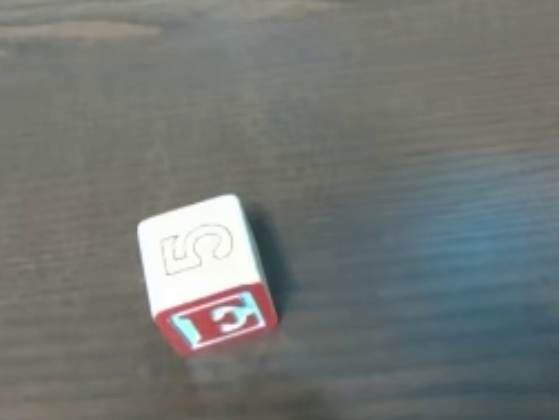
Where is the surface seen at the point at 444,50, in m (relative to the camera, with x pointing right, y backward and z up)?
(0.063, -0.269, 0.061)

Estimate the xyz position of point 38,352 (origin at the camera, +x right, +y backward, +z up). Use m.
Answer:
(-0.070, -0.226, -0.042)

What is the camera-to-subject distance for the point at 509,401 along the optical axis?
0.191 meters

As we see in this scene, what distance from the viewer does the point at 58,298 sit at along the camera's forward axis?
0.772 ft

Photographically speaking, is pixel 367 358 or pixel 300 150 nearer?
pixel 367 358

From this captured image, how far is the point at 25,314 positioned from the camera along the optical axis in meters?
0.234

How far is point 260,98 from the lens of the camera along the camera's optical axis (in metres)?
0.269

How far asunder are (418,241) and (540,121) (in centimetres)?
6.5

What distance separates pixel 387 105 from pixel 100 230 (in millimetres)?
107

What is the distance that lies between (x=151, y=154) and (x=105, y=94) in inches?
1.48

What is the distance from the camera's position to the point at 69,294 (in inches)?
9.25

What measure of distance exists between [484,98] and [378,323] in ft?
0.312

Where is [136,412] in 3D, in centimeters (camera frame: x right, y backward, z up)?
(-3.9, -21.0, -5.7)

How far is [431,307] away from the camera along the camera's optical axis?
21.1 cm

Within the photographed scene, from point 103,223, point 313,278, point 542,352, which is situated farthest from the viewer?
point 103,223

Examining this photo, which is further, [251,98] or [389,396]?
[251,98]

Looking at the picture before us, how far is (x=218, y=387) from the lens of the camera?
20.9 cm

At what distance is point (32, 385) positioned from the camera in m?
0.220

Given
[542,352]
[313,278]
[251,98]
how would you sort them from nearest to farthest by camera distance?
[542,352] → [313,278] → [251,98]

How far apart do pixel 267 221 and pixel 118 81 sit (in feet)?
0.298

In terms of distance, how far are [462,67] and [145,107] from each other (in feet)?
0.389

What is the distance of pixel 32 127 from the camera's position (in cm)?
27.9

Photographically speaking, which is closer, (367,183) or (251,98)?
(367,183)
